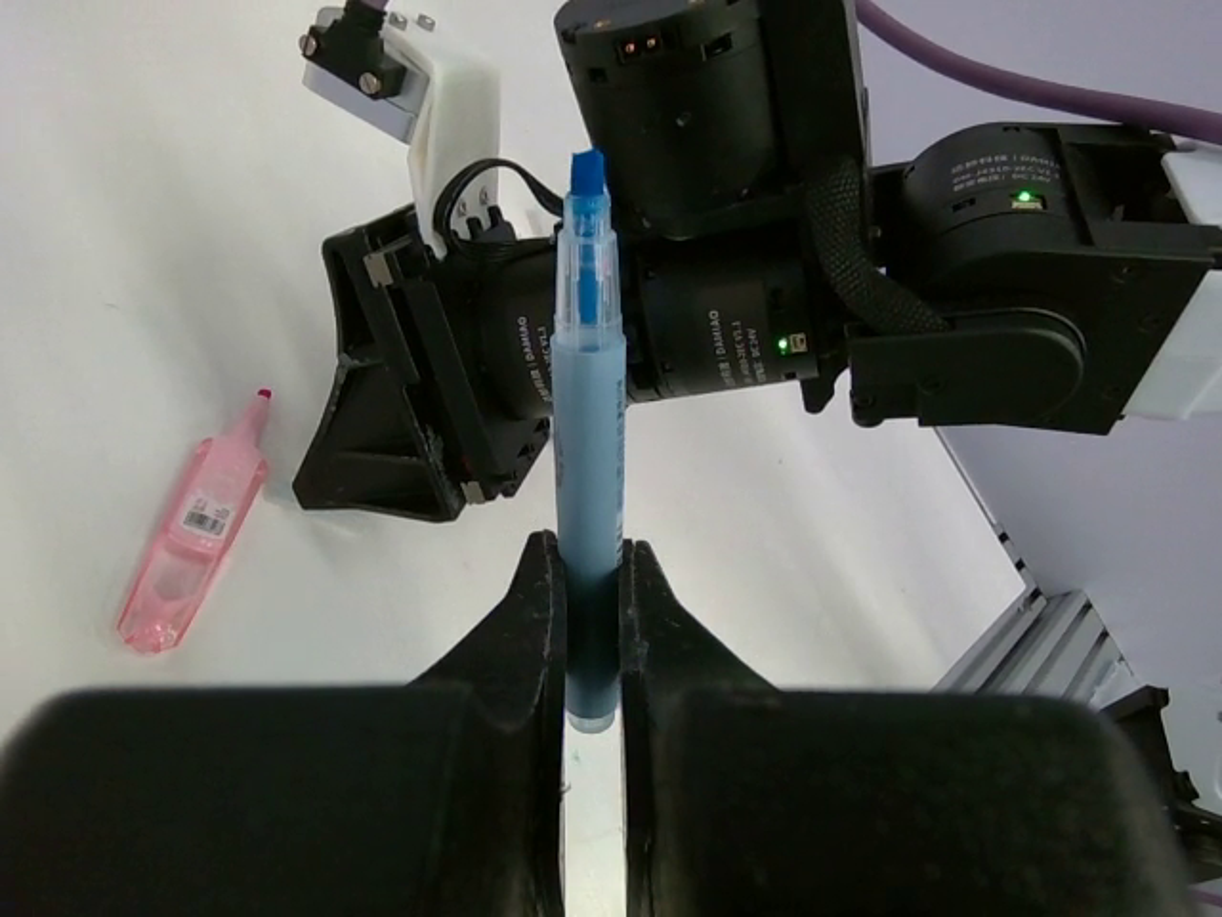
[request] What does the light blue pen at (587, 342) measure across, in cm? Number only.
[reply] 1.0
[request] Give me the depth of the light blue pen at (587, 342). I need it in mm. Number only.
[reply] 104
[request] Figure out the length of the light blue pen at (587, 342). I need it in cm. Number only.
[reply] 9.2
